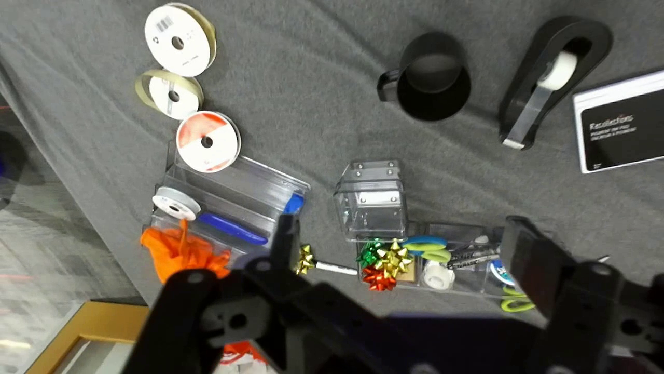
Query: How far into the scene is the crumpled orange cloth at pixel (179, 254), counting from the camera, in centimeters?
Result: 69.5 centimeters.
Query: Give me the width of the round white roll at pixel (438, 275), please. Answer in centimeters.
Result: 6.0 centimeters.
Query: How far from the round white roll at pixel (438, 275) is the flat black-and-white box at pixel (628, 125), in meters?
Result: 0.372 meters.
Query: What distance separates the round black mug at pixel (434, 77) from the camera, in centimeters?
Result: 49.8 centimeters.
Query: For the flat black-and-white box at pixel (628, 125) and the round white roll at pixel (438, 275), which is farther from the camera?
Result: The round white roll.
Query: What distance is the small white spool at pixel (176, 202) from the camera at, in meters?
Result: 0.682 meters.
